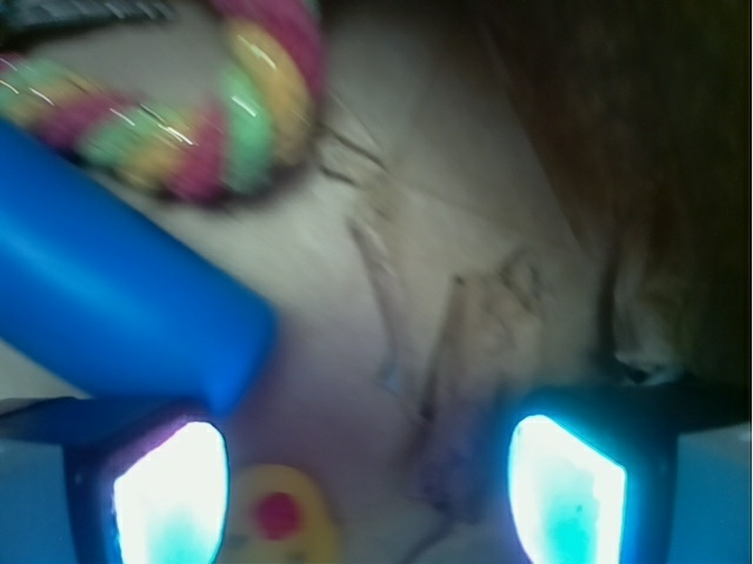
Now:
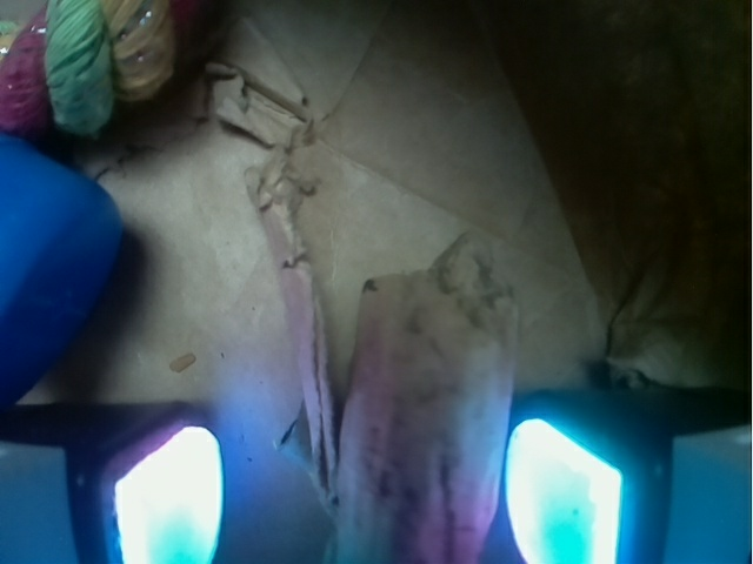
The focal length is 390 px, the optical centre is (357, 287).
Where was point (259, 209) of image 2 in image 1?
[355, 231]
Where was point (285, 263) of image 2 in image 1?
[374, 265]
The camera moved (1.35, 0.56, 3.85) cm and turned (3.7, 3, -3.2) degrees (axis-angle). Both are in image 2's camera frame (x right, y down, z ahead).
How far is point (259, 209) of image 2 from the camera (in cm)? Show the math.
Match in image 1: (355, 231)
Lens distortion: small
Corrected for the turn = (355, 231) rotated by (-3.7, -3, 3.2) degrees = (337, 256)
Disparity in x = 337 − 259 = 78 px
Pixels from centre = 337 − 357 = -20 px
Depth = (focal length × move right − pixels from centre × move ahead) / disparity = (390 × 1.35 − (-20) × 3.85) / 78 = (526.5 − (-77)) / 78 = 603.5 / 78 = 7.7 cm
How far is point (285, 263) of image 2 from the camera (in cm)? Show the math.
Match in image 1: (374, 265)
Lens distortion: small
Corrected for the turn = (374, 265) rotated by (-3.7, -3, 3.2) degrees = (354, 291)
Disparity in x = 354 − 285 = 69 px
Pixels from centre = 354 − 357 = -3 px
Depth = (focal length × move right − pixels from centre × move ahead) / disparity = (390 × 1.35 − (-3) × 3.85) / 69 = (526.5 − (-11.55)) / 69 = 538.05 / 69 = 7.8 cm
